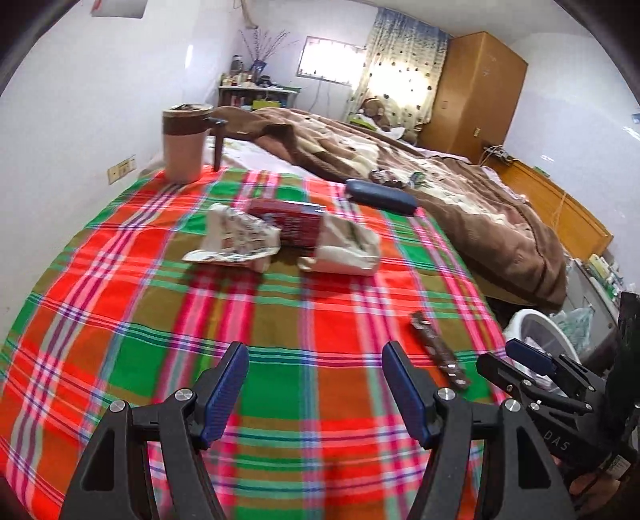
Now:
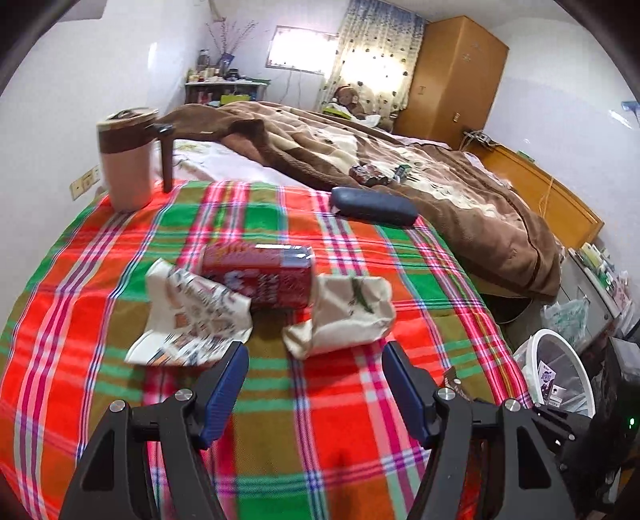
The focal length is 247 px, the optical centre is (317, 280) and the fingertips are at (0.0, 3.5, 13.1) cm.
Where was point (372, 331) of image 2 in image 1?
[361, 261]
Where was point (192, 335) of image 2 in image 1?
[234, 252]
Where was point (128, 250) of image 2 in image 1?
[183, 206]
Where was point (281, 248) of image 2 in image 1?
[303, 204]
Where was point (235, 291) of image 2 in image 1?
[269, 224]
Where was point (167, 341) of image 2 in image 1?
[215, 254]
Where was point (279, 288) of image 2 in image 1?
[300, 227]
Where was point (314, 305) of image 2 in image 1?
[320, 233]
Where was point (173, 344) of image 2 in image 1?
[220, 255]
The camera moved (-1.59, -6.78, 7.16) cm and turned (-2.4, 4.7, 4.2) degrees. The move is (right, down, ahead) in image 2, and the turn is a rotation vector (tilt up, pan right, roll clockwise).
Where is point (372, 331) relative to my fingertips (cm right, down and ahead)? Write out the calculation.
Match in image 1: (361, 261)
Lens distortion: small
With the camera's turn undone = (361, 261) rotated by (2.4, -4.7, -4.2) degrees = (339, 248)
Parallax in y = 248 − 331 = -83 px
Pixels from centre = 248 − 280 = -32 px
Depth = (focal length × move down − pixels from centre × move ahead) ÷ parallax = (247 × (-6.78) − (-32) × 7.16) ÷ (-83) = (-1674.66 − (-229.12)) ÷ (-83) = -1445.54 ÷ (-83) = 17.4 cm
Right of the camera ≈ 4.0 cm
Down from the camera ≈ 3.7 cm
From the fingertips = (right, down, depth) − fingertips = (4.0, 3.7, 17.4) − (0.0, 3.5, 13.1) = (4.0, 0.2, 4.3) cm
Between the fingers? no
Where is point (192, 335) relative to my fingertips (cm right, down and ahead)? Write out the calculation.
Match in image 1: (234, 252)
Lens distortion: too large to triangulate
Depth by eye ≈ 15.0 cm
Right of the camera ≈ -8.5 cm
Down from the camera ≈ 3.7 cm
From the fingertips = (right, down, depth) − fingertips = (-8.5, 3.7, 15.0) − (0.0, 3.5, 13.1) = (-8.5, 0.2, 1.9) cm
Between the fingers? no
